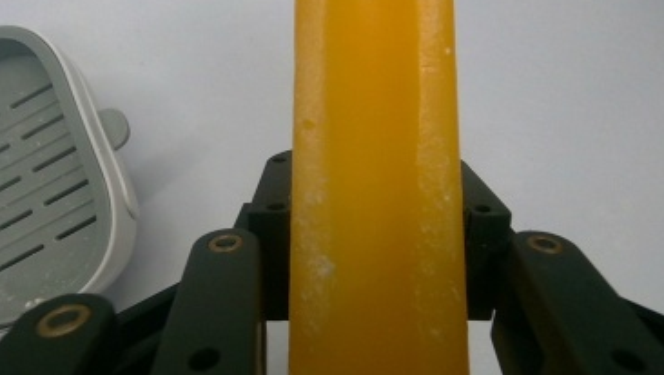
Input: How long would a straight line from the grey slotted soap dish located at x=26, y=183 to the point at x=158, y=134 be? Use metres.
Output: around 0.066 m
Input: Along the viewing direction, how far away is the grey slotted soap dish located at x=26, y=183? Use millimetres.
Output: around 170 mm
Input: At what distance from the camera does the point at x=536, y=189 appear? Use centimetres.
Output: around 23.7 cm
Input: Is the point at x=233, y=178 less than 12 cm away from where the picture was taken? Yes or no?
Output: no
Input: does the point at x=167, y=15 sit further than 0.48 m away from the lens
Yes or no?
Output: no
